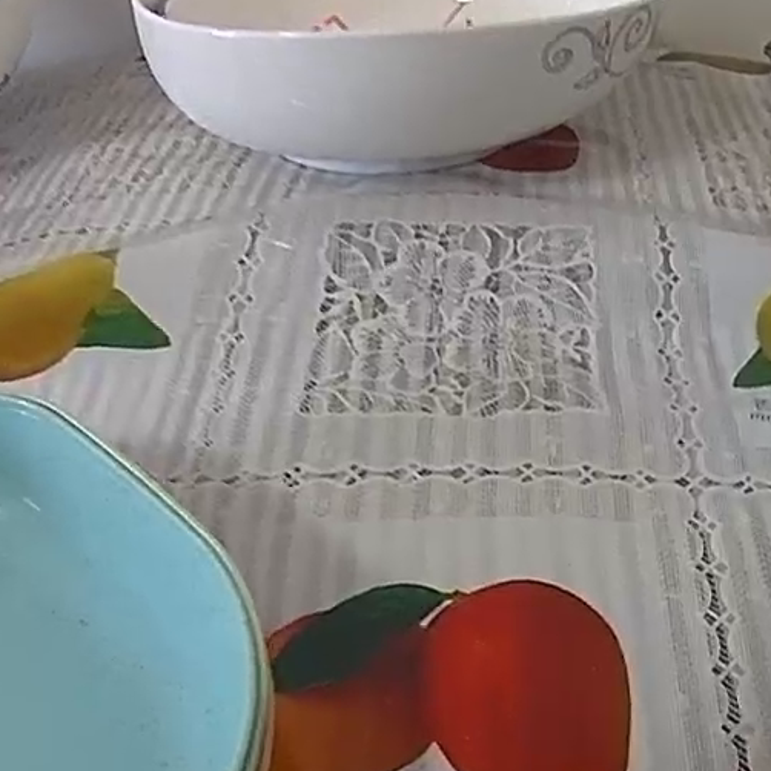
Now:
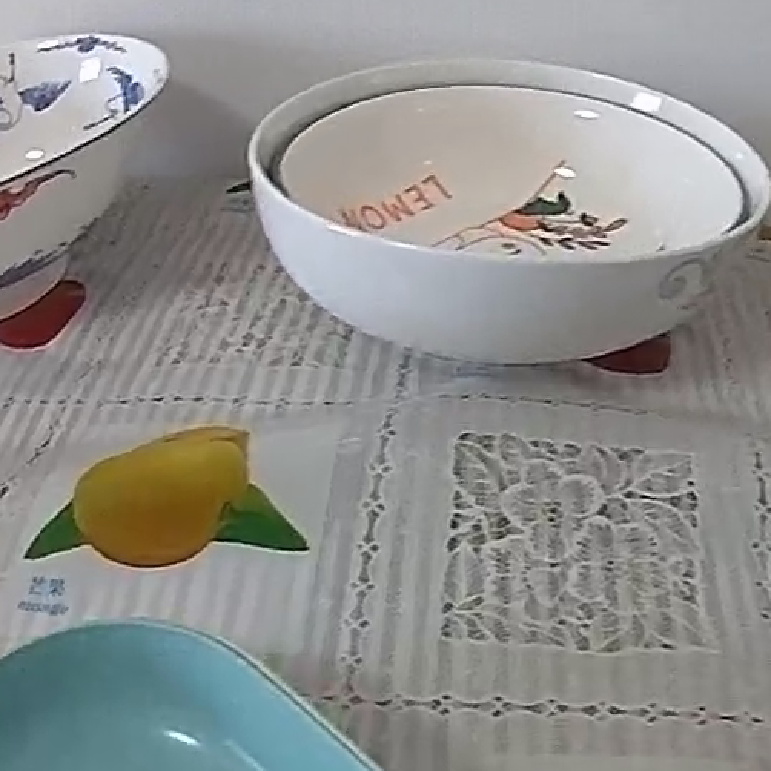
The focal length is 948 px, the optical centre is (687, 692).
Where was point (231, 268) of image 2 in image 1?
[130, 121]
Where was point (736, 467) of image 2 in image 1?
[639, 241]
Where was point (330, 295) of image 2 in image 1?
[207, 106]
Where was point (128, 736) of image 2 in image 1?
out of view
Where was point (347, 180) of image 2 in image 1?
[244, 22]
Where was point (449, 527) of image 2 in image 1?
[318, 311]
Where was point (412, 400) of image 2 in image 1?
[292, 203]
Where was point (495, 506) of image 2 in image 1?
[369, 287]
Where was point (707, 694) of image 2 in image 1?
[593, 455]
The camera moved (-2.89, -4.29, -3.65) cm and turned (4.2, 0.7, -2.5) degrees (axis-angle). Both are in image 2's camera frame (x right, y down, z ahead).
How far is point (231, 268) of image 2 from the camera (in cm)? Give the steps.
Match in image 1: (130, 121)
Lens distortion: too large to triangulate
Depth by eye ~ 33.2 cm
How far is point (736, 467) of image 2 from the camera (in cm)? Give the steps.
Match in image 1: (639, 241)
Lens distortion: too large to triangulate
Depth by eye ~ 31.0 cm
